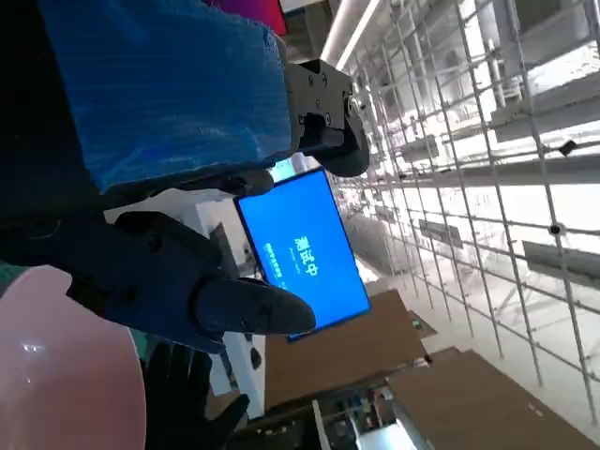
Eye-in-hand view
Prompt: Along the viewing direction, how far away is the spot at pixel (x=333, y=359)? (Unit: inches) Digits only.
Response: 145.5

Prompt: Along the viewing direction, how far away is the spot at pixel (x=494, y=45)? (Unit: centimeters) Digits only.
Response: 310.6

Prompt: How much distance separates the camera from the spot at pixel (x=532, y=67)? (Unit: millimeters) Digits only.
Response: 2757

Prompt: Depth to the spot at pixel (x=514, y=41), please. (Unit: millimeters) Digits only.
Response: 2874

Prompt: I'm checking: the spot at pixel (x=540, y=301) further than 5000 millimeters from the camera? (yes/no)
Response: no

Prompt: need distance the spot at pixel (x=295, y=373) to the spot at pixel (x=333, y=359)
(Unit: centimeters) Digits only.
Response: 40.0

